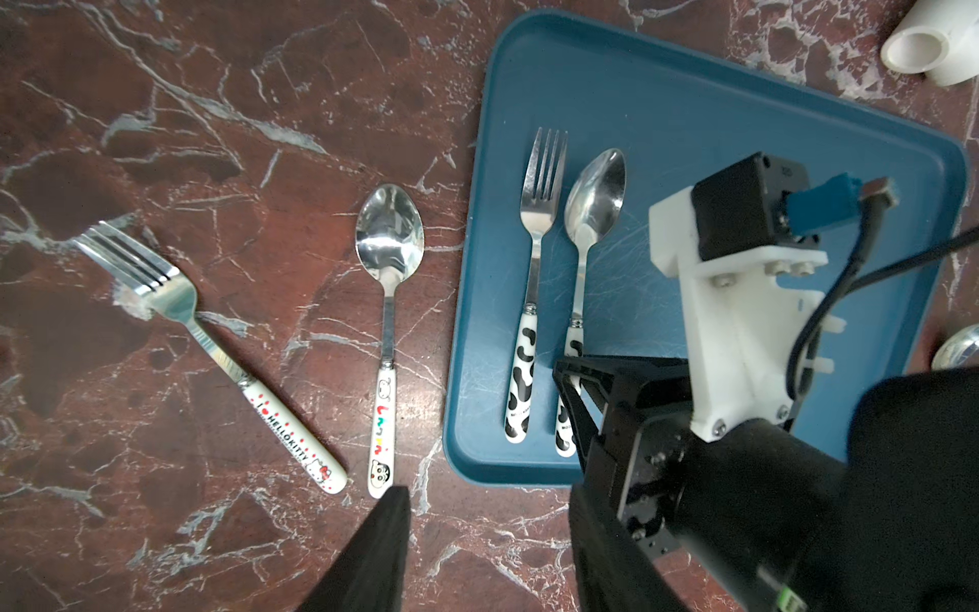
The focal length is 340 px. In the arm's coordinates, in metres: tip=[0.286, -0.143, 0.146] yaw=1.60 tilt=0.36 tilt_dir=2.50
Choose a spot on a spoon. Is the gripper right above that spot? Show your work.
Spoon: at (389, 222)
Going straight down, the gripper lands at: (441, 348)
Gap right in the image ≈ -0.027 m
Gap up in the image ≈ 0.074 m
Image right, in the arm's axes = (cos(yaw), sin(yaw)) = (cos(1.60), sin(1.60)) = (-0.029, 1.000)
Image up, in the arm's axes = (-sin(yaw), cos(yaw)) = (-1.000, -0.029)
Move = gap right · image right + gap up · image up = -0.027 · (-0.029, 1.000) + 0.074 · (-1.000, -0.029) = (-0.073, -0.029) m
New position = tip + move = (0.286, -0.143) + (-0.073, -0.029) = (0.213, -0.172) m
Length of the move = √((-0.073)² + (-0.029)²) = 0.079 m
Lined up (within 0.02 m)? 0.079 ≥ 0.02, so no
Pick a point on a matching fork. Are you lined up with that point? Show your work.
Matching fork: at (154, 279)
Going straight down, the gripper lands at: (441, 348)
Gap right in the image ≈ -0.149 m
Gap up in the image ≈ 0.047 m
Image right, in the arm's axes = (cos(yaw), sin(yaw)) = (cos(1.60), sin(1.60)) = (-0.029, 1.000)
Image up, in the arm's axes = (-sin(yaw), cos(yaw)) = (-1.000, -0.029)
Move = gap right · image right + gap up · image up = -0.149 · (-0.029, 1.000) + 0.047 · (-1.000, -0.029) = (-0.043, -0.150) m
New position = tip + move = (0.286, -0.143) + (-0.043, -0.150) = (0.243, -0.293) m
Length of the move = √((-0.043)² + (-0.150)²) = 0.156 m
Lined up (within 0.02 m)? 0.156 ≥ 0.02, so no
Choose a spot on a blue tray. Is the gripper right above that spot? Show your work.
Blue tray: at (637, 94)
Going straight down, the gripper lands at: (441, 348)
Gap right in the image ≈ 0.123 m
Gap up in the image ≈ 0.145 m
Image right, in the arm's axes = (cos(yaw), sin(yaw)) = (cos(1.60), sin(1.60)) = (-0.029, 1.000)
Image up, in the arm's axes = (-sin(yaw), cos(yaw)) = (-1.000, -0.029)
Move = gap right · image right + gap up · image up = 0.123 · (-0.029, 1.000) + 0.145 · (-1.000, -0.029) = (-0.149, 0.119) m
New position = tip + move = (0.286, -0.143) + (-0.149, 0.119) = (0.137, -0.024) m
Length of the move = √((-0.149)² + 0.119²) = 0.191 m
Lined up (within 0.02 m)? 0.191 ≥ 0.02, so no
